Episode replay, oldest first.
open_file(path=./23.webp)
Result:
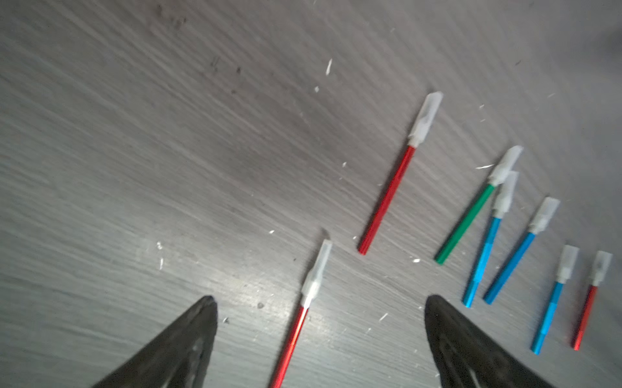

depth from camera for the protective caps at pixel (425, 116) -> 0.185 metres
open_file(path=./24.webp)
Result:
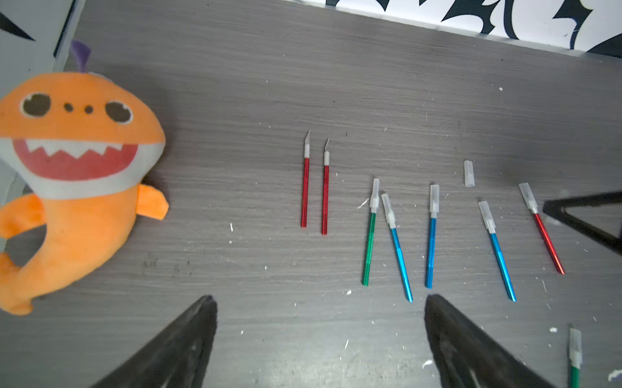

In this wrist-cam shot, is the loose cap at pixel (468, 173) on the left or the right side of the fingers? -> right
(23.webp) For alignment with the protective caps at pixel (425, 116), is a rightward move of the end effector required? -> yes
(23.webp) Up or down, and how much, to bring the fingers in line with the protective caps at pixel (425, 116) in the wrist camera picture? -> 0.055 metres up
